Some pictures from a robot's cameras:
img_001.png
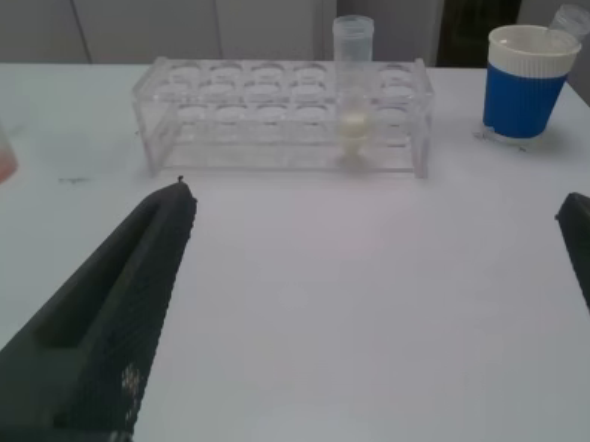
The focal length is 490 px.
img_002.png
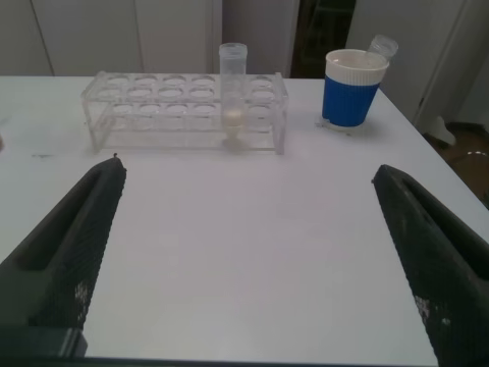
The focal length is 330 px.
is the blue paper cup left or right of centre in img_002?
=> right
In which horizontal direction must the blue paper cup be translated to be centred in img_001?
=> left
